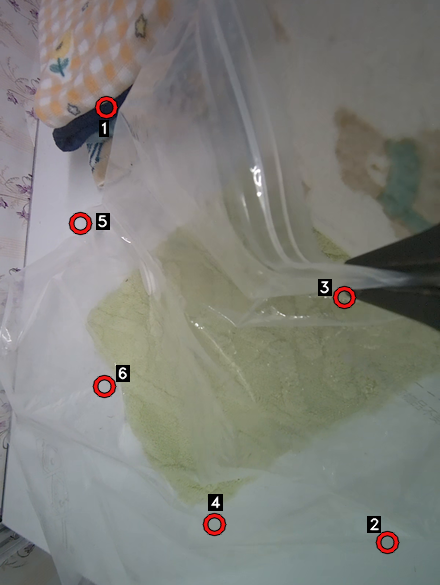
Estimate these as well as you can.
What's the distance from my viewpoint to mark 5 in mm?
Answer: 398
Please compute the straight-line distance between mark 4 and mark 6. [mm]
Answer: 197
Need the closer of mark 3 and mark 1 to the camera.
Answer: mark 3
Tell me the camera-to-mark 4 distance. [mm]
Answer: 277
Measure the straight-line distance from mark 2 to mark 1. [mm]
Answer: 500
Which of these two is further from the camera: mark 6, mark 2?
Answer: mark 6
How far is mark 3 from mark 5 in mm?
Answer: 387
